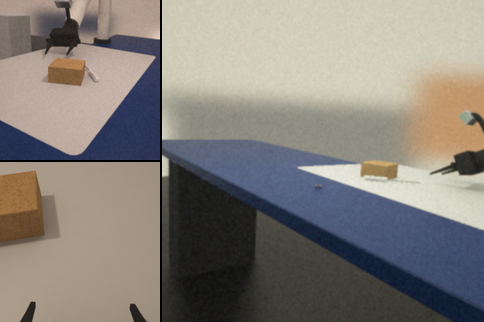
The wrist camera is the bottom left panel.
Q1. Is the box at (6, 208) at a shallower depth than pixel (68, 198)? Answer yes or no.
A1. Yes.

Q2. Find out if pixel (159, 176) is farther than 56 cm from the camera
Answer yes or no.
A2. No.

